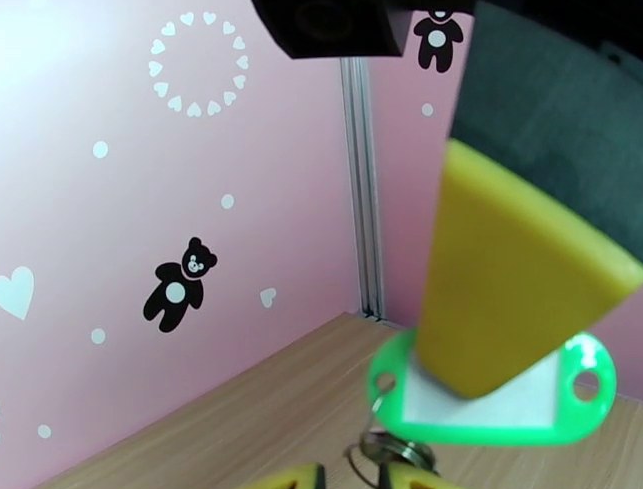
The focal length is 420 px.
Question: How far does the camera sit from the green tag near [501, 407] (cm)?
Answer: About 6.7 cm from the camera.

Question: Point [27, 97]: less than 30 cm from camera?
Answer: no

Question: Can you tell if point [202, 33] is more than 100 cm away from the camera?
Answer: no

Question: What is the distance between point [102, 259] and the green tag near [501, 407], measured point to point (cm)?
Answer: Around 56.4 cm.

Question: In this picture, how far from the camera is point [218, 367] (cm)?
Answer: It's about 67.2 cm away.

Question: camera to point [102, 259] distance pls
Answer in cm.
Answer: 52.0 cm or so.

